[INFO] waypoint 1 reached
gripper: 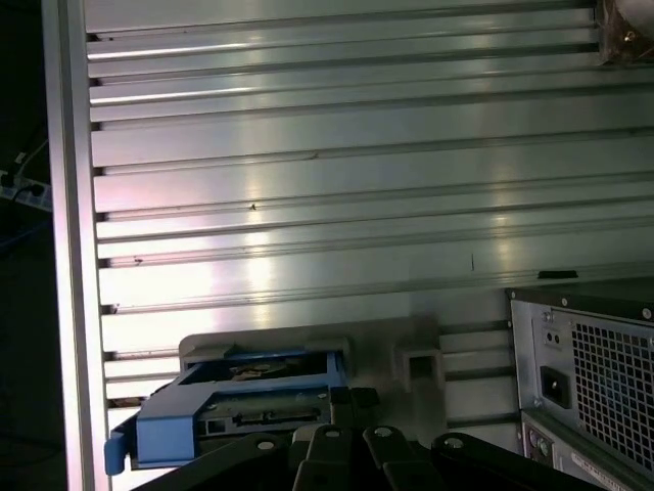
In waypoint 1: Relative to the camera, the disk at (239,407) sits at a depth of 200 millimetres.
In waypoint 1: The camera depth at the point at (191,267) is 347 millimetres.
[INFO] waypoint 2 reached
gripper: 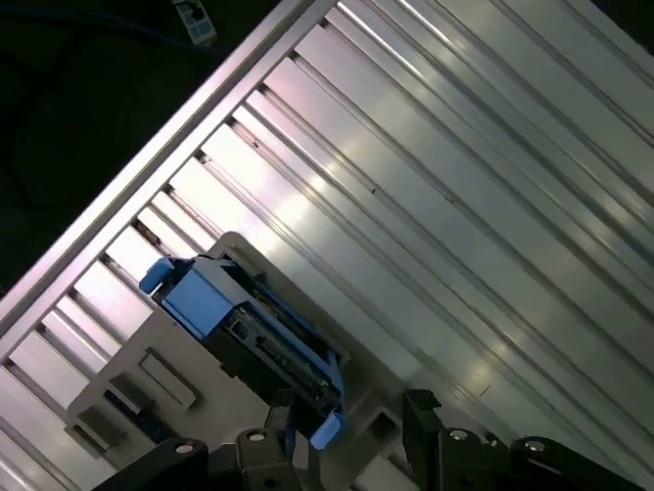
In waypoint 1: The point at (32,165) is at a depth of 1117 millimetres.
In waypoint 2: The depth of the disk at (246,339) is 190 millimetres.
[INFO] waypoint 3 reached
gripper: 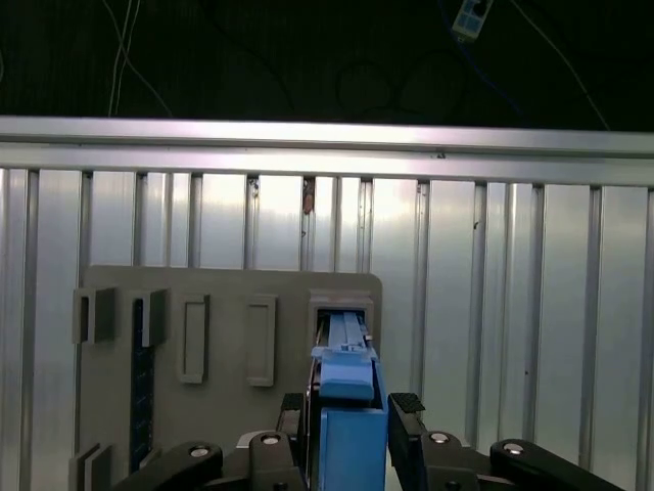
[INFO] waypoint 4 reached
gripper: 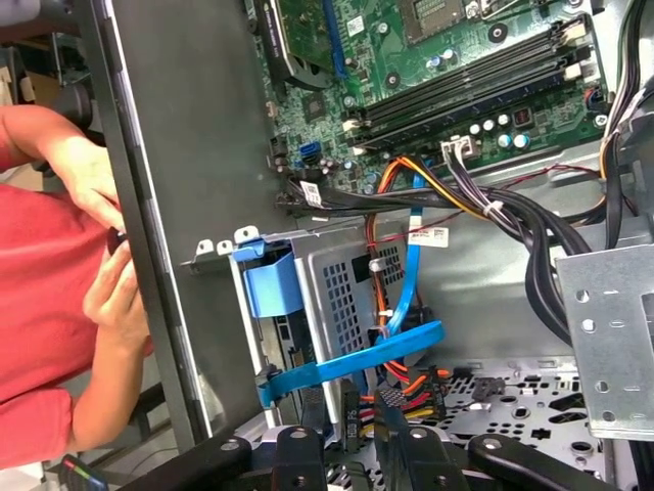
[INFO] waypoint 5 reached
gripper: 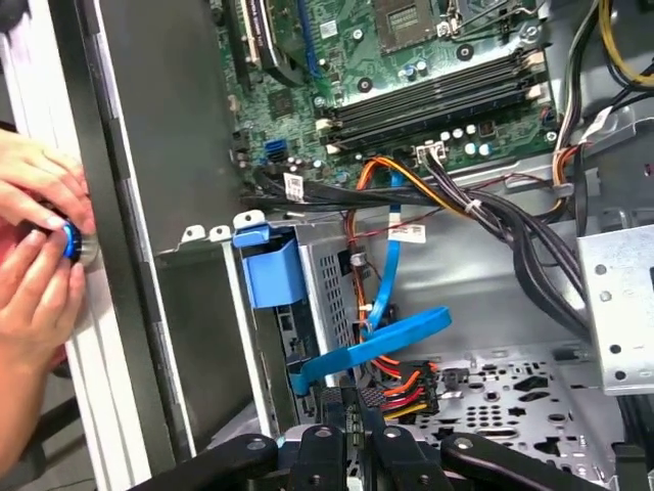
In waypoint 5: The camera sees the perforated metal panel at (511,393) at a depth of 257 millimetres.
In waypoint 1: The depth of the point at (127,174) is 350 millimetres.
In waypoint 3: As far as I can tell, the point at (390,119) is 1000 millimetres from the camera.
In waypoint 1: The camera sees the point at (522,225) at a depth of 350 millimetres.
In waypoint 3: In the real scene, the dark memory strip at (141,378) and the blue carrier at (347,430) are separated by 188 millimetres, point to point.
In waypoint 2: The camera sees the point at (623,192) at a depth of 353 millimetres.
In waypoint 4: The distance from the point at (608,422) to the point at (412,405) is 72 millimetres.
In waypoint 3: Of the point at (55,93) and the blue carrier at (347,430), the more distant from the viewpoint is the point at (55,93).
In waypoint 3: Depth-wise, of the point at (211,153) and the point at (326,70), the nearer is the point at (211,153).
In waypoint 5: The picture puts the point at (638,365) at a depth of 147 millimetres.
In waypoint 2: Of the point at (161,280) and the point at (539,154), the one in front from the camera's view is the point at (161,280).
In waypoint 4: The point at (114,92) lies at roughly 234 millimetres from the camera.
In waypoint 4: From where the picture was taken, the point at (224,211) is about 296 millimetres away.
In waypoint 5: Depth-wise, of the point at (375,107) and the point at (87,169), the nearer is the point at (87,169).
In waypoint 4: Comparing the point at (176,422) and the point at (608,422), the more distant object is the point at (176,422).
